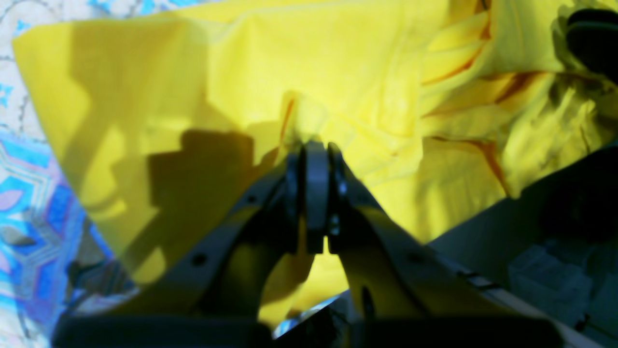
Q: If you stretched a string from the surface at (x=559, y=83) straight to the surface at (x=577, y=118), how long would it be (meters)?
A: I get 0.051 m.
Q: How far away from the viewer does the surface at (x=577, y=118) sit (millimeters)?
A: Around 240 mm.
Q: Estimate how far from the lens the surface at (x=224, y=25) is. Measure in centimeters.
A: Roughly 11.5 cm from the viewpoint.
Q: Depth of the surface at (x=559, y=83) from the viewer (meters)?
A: About 0.218 m.
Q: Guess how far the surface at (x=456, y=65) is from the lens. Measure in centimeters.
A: Close to 16.3 cm.
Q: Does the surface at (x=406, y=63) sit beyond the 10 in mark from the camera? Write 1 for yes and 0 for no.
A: 0
